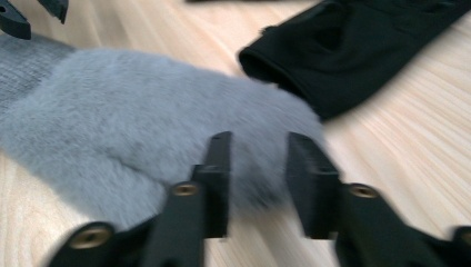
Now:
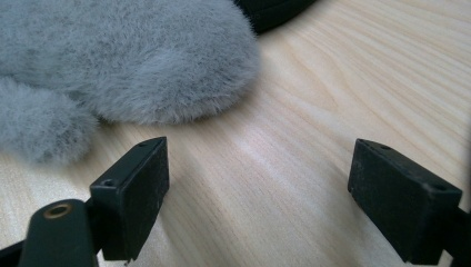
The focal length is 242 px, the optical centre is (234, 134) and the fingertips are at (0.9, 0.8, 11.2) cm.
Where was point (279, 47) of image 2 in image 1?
[343, 136]
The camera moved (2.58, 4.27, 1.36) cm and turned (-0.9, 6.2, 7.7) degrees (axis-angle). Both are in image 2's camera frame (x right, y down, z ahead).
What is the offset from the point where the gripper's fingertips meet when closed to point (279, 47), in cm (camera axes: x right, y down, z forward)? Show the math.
Match in image 1: (343, 136)
Lens distortion: small
With the camera's turn undone = (343, 136) rotated by (0.9, -6.2, -7.7) degrees = (312, 120)
Disparity in y = 120 - 47 = 73 px
Pixels from centre = 120 - 134 = -14 px
Depth = (focal length * move down - pixels from centre * move ahead) / disparity = (242 * 4.27 - (-14) * 1.36) / 73 = (1033.34 - (-19.04)) / 73 = 1052.38 / 73 = 14.4 cm
Right of the camera = (x - centre x) * depth / focal length = (279 - 234) * 14.4 / 242 = 2.7 cm
Down from the camera = (y - centre y) * depth / focal length = (47 - 134) * 14.4 / 242 = -5.2 cm
Offset = (right, down, depth) - fingertips = (2.7, -5.2, 14.4) - (0.9, 0.8, 11.2) = (1.8, -6.0, 3.2) cm
Would closing now pinch that exact spot? no
